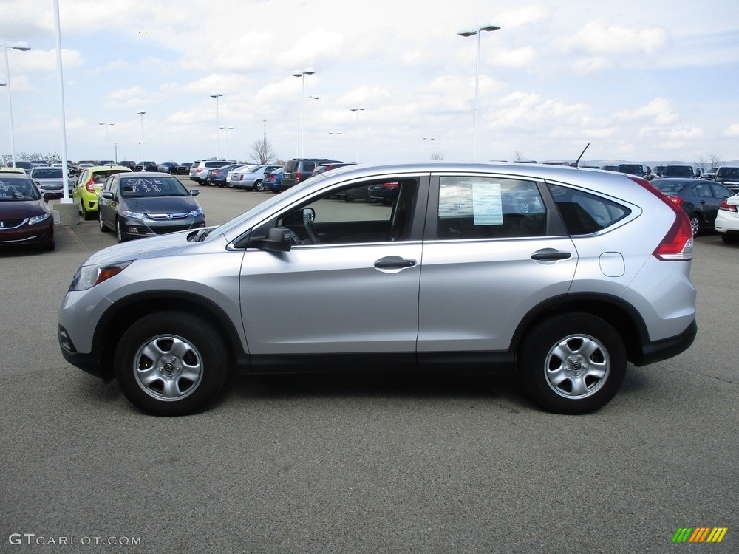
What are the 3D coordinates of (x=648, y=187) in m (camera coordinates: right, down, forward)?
(2.05, -0.65, 5.03)

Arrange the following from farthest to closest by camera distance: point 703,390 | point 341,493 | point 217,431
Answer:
point 703,390
point 217,431
point 341,493

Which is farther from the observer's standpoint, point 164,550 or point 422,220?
point 422,220

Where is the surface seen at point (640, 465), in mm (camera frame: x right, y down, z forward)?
(1609, 1122, 4068)

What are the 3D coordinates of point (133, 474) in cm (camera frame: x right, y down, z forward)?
(-135, 113, 390)

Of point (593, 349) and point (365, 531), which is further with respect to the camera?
point (593, 349)

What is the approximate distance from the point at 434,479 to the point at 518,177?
2.24 m

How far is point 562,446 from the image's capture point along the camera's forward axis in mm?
4341

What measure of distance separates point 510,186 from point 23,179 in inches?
510

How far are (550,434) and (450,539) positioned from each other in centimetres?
153

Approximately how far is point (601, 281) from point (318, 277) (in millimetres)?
1936

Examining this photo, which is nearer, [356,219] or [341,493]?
[341,493]

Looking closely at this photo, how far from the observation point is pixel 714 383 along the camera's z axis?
562 cm

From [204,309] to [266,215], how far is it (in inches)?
30.7

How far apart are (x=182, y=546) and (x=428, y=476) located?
141 cm

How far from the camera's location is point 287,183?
127 feet

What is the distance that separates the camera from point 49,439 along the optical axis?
440cm

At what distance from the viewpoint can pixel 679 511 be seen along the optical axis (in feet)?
11.6

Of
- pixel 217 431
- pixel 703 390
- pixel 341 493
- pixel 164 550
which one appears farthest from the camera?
pixel 703 390

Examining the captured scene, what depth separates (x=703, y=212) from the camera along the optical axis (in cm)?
1816

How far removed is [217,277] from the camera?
4629 mm

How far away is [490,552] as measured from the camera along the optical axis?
3138mm

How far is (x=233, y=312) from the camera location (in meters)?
4.64
